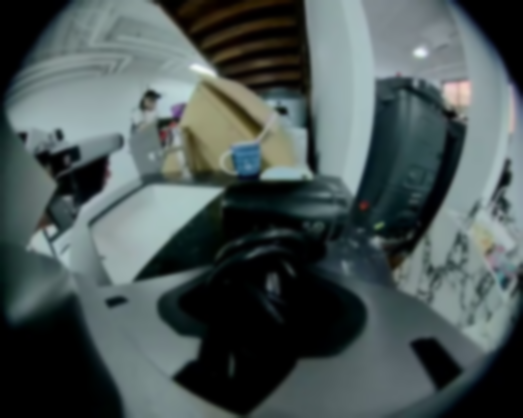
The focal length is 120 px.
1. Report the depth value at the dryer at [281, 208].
108 mm
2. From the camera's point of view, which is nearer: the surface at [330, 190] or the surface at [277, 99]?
The surface at [330, 190]
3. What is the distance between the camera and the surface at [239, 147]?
264 mm
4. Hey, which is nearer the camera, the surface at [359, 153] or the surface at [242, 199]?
The surface at [242, 199]
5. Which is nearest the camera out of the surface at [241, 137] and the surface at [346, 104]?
The surface at [241, 137]
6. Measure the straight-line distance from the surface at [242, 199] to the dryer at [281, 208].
37 mm
